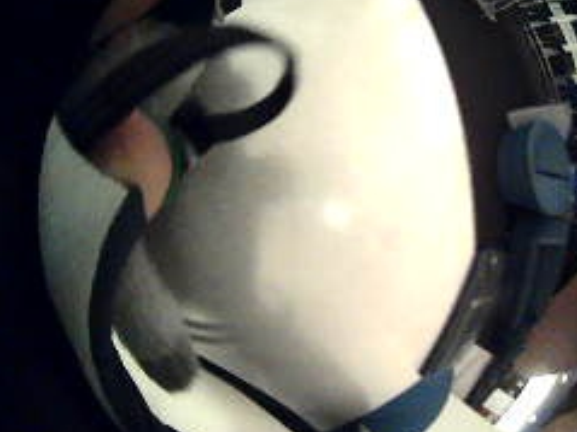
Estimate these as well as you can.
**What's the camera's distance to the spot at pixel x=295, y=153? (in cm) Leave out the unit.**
6.5

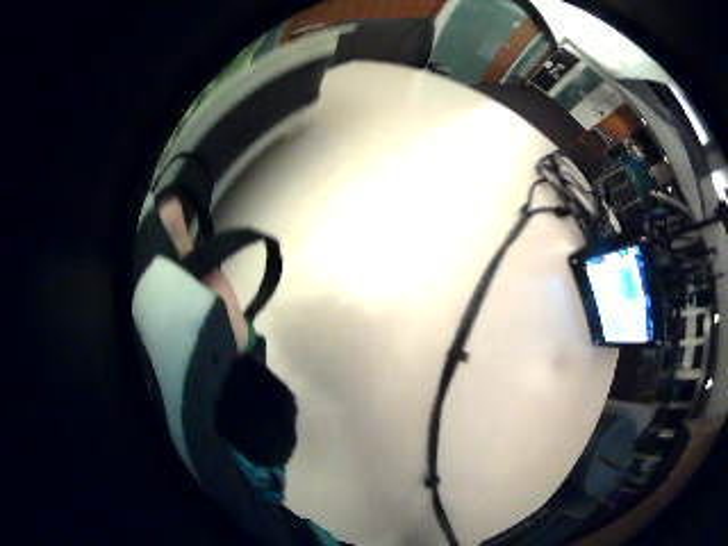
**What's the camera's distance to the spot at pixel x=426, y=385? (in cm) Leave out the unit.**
13.8

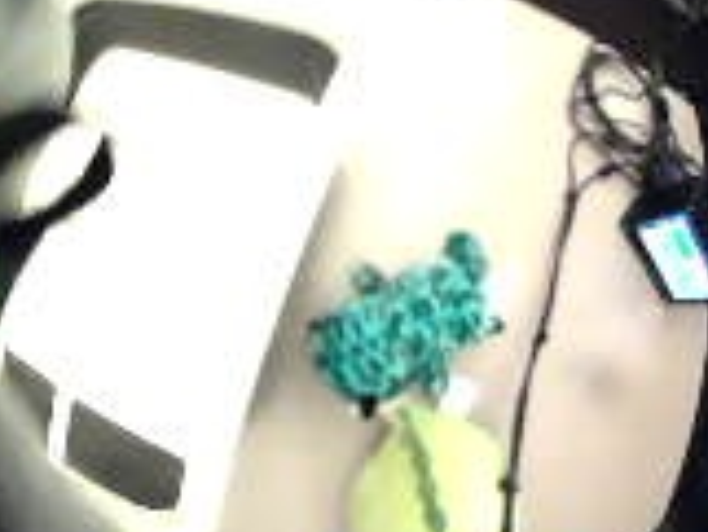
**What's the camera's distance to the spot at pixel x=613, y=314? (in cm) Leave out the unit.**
30.9

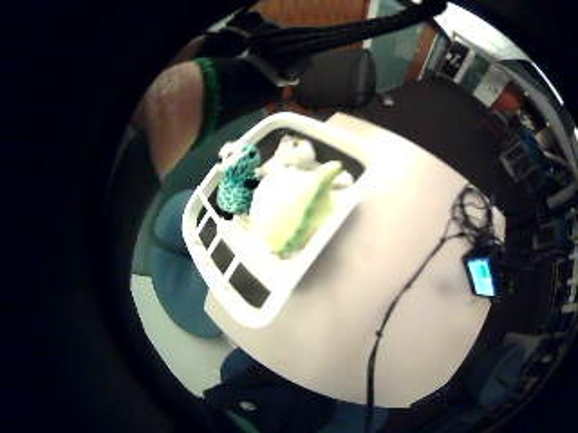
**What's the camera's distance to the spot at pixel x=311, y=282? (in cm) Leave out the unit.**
30.4

